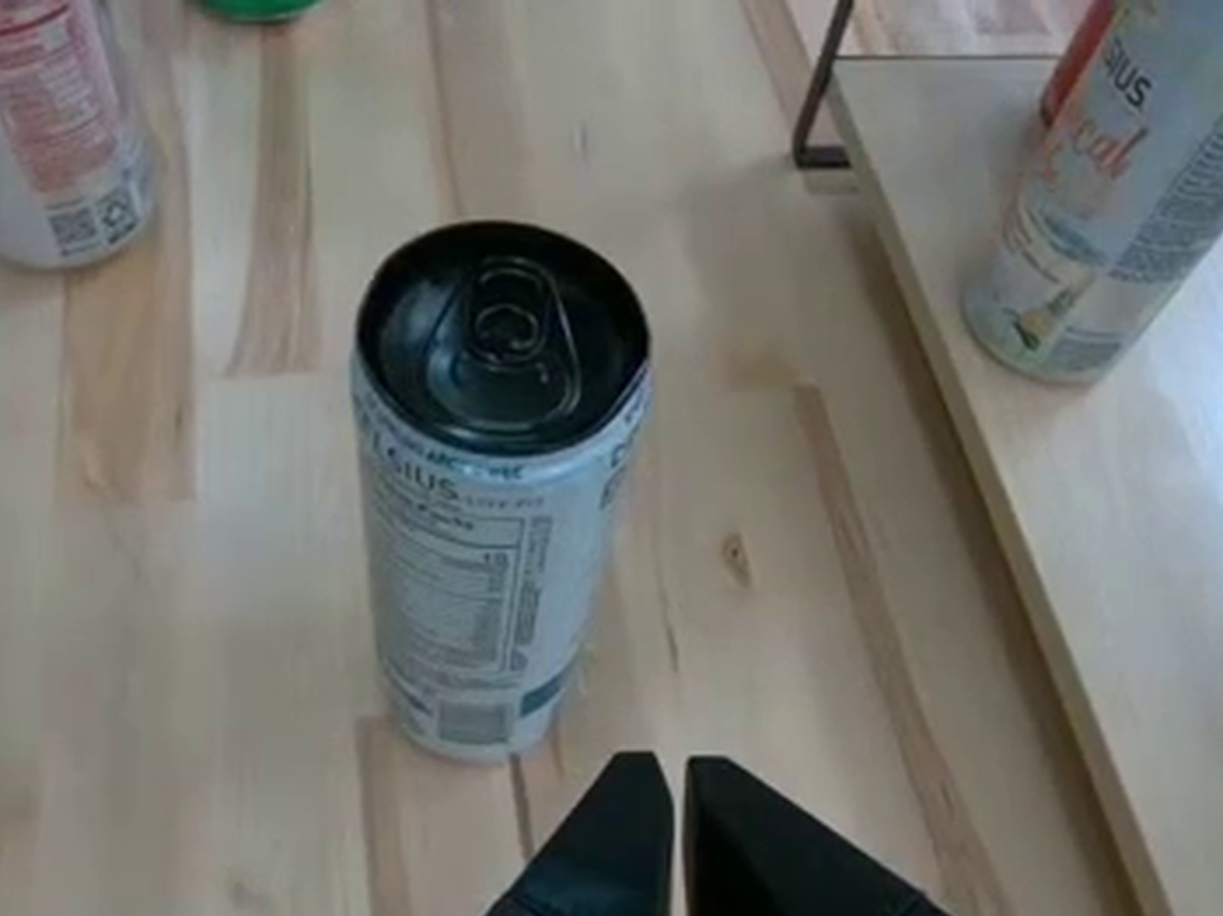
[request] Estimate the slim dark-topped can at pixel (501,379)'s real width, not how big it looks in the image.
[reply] 51 mm.
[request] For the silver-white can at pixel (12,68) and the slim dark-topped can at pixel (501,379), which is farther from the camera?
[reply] The silver-white can.
